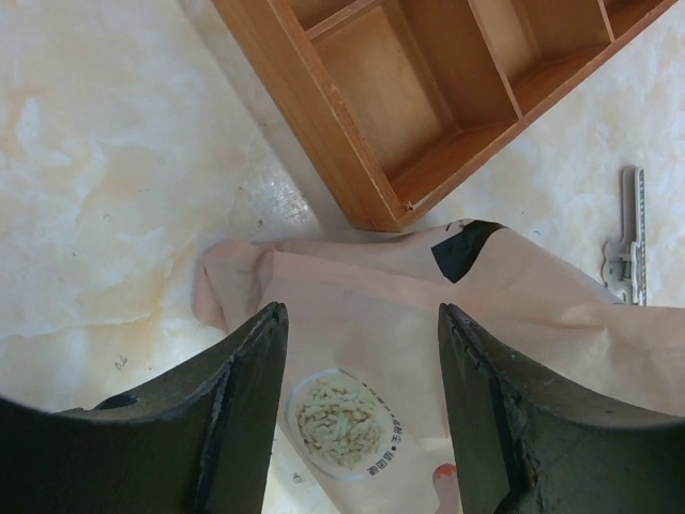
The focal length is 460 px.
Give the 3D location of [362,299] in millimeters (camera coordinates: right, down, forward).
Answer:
(8, 17, 182)

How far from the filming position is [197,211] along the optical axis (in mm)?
212

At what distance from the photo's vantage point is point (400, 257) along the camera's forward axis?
0.637 feet

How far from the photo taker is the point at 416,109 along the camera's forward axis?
0.824 feet

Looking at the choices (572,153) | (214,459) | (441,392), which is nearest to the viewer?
(214,459)

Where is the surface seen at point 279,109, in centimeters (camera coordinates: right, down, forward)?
(-3.0, -7.0, 22.1)

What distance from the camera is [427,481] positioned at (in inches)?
7.54

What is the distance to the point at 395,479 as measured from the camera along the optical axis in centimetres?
19.5

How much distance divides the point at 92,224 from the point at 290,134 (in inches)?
3.78

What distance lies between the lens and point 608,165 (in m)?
0.330

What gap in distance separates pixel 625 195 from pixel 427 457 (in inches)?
10.55

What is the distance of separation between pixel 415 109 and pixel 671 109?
0.251 m

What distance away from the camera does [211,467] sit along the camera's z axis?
0.077 m

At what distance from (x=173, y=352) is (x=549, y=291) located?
0.164m

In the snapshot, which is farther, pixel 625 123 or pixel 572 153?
pixel 625 123

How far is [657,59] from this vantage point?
342 mm

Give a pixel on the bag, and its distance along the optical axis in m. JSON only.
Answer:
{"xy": [371, 321], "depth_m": 0.181}

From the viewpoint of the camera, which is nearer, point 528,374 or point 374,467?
point 528,374
